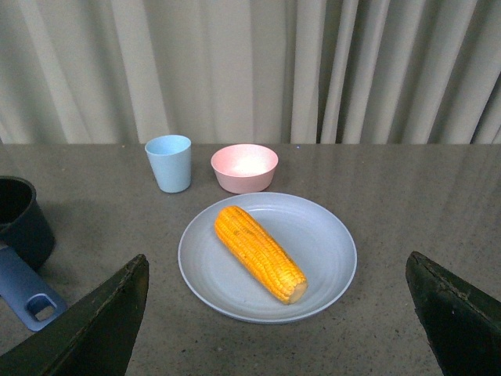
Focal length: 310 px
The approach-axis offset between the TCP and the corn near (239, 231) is 9.4 inches.
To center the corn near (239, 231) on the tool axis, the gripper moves 0.9 inches left and 6.7 inches down.
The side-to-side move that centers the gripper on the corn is 0.9 inches left.
